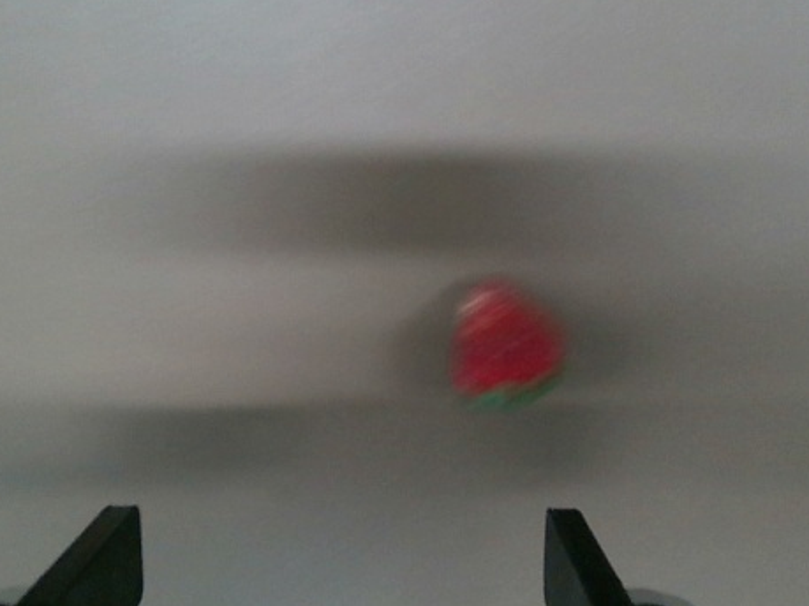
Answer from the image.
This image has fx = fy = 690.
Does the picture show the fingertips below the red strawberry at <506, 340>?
Yes
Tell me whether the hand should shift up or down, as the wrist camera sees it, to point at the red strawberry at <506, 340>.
Up
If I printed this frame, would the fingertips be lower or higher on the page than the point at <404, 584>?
Higher
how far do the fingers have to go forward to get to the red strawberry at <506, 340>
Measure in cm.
2.5 cm
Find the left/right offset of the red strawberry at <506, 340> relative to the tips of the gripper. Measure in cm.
Right: 4.3 cm
